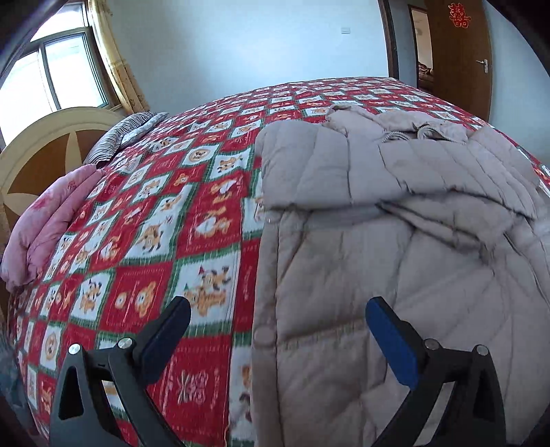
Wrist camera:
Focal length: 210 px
- At what distance from the camera does the spot at pixel (395, 87) appear? Tell me briefly.
- The depth is 62.7 cm.
- Along the viewing direction, how far away is the spot at pixel (302, 209)? Tell me briefly.
- The camera is 17.4 cm from the spot at pixel (302, 209).
- How much is the distance from the spot at pixel (417, 138) to the spot at pixel (388, 129)? Tell me briefly.
- My estimate is 5.2 cm.
- What margin of depth does the spot at pixel (388, 129) have over the spot at pixel (215, 243)? Tell me briefly.
- That's about 4.8 cm.
